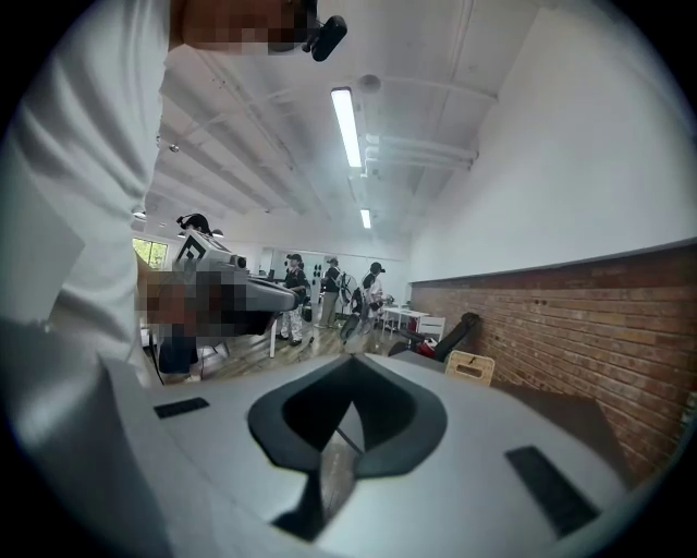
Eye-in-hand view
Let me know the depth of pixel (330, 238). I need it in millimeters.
Depth: 5346 mm.
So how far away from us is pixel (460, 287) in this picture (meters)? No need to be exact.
2.01 m from the camera.
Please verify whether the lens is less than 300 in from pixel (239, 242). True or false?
True
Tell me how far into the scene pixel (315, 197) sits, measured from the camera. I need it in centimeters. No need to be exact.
Somewhere near 439 cm.
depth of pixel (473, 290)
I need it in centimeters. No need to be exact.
Looks like 169 cm.
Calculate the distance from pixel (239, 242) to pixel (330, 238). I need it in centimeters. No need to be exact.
My estimate is 350 cm.
